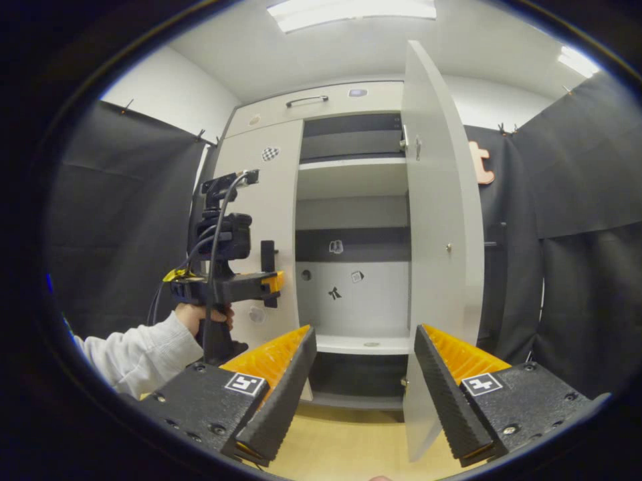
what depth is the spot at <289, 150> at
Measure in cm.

Roughly 45.4 cm.

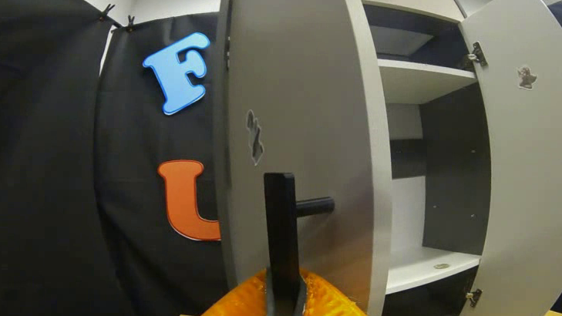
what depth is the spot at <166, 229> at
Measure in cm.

Roughly 70.1 cm.

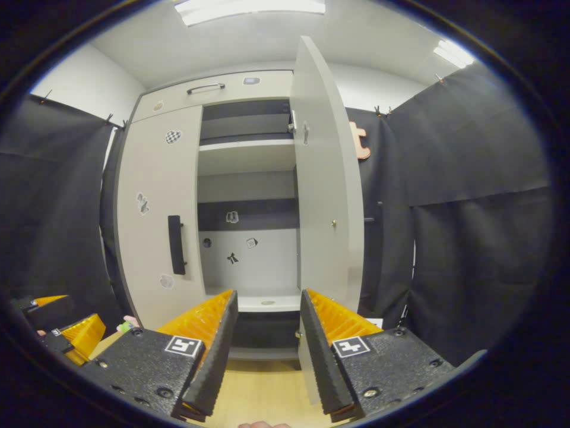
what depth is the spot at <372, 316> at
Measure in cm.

Roughly 95.9 cm.

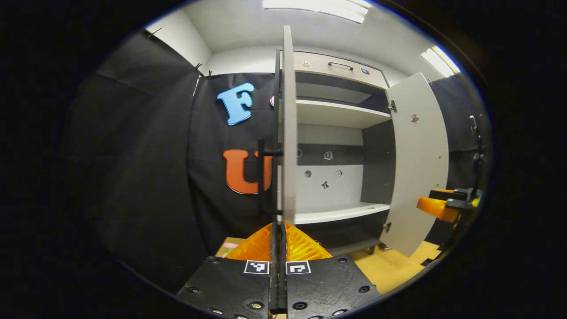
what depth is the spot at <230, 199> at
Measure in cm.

Roughly 77.3 cm.

